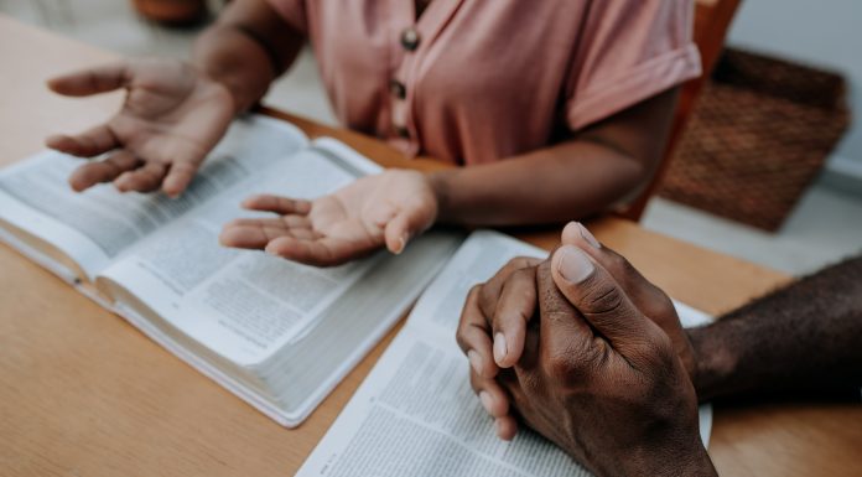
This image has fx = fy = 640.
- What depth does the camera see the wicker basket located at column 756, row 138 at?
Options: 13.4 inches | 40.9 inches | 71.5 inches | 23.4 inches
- 40.9 inches
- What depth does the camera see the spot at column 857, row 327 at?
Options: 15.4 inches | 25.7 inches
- 15.4 inches
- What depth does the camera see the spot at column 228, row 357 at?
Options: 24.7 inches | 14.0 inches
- 14.0 inches
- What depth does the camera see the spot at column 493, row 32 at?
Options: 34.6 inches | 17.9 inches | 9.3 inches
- 17.9 inches
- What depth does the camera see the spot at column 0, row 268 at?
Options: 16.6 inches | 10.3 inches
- 16.6 inches
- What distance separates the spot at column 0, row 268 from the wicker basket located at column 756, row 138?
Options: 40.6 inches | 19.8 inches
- 40.6 inches
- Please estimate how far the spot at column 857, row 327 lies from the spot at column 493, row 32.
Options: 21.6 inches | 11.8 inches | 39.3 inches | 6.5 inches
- 11.8 inches
